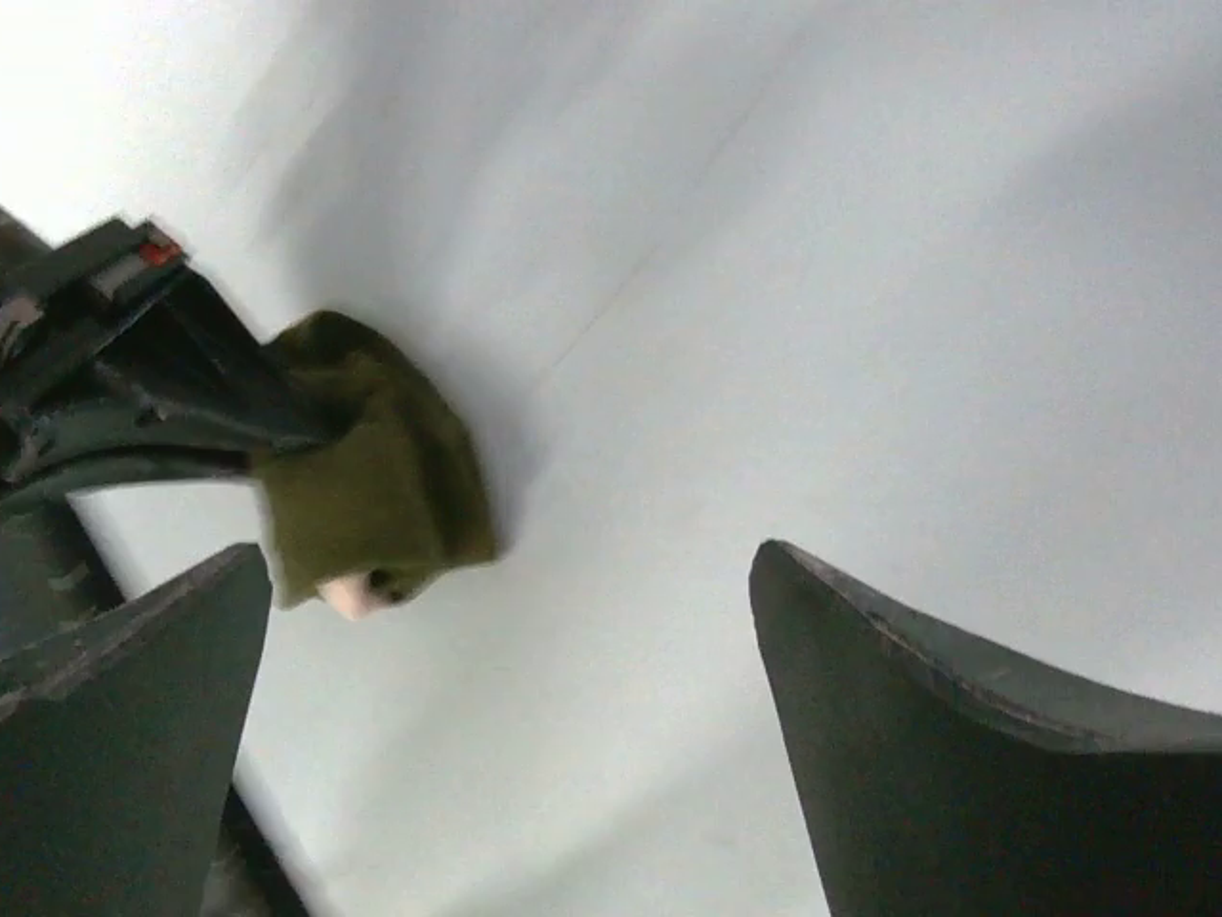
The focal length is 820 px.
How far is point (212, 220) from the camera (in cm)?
35.0
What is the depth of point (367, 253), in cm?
31.6
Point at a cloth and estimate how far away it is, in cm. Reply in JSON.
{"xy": [379, 497], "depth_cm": 28.7}
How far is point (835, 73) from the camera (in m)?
0.240
